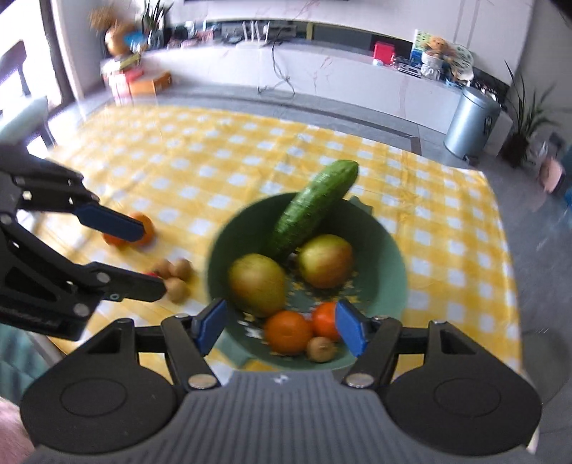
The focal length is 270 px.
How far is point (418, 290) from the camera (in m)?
0.31
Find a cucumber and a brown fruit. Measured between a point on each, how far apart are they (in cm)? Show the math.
Cucumber: at (304, 213), depth ≈ 27.5 cm
Brown fruit: at (320, 350), depth ≈ 23.8 cm
Gap across the image ≈ 13.3 cm
Depth gap = 27.5 - 23.8 = 3.7 cm
Straight-line distance = sqrt(gap across the image^2 + depth gap^2) = sqrt(13.3^2 + 3.7^2) = 13.8 cm
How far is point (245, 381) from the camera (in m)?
0.05
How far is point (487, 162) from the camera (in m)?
1.25
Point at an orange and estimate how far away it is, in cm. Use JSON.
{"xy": [289, 334], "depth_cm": 24.7}
